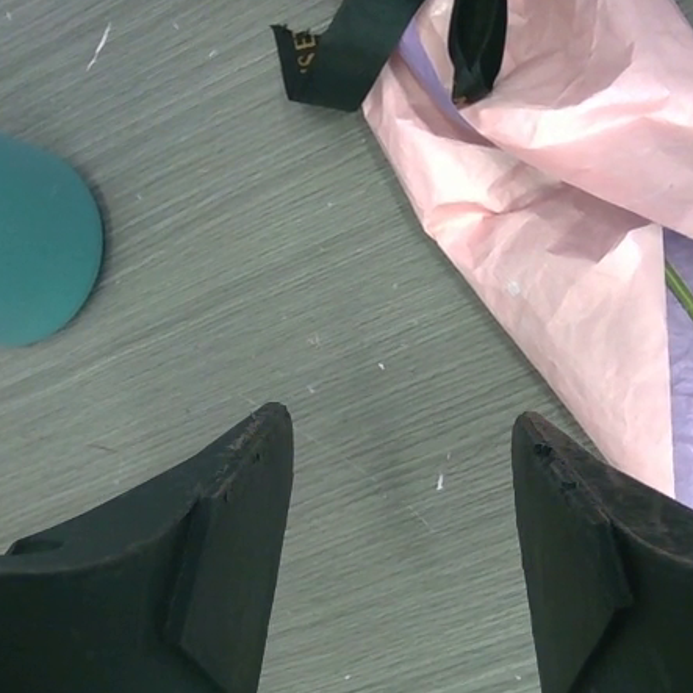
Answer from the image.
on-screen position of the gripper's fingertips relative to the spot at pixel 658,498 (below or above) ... above
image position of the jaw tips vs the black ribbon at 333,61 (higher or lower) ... lower
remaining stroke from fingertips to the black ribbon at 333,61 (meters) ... 0.180
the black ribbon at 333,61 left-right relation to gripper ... left
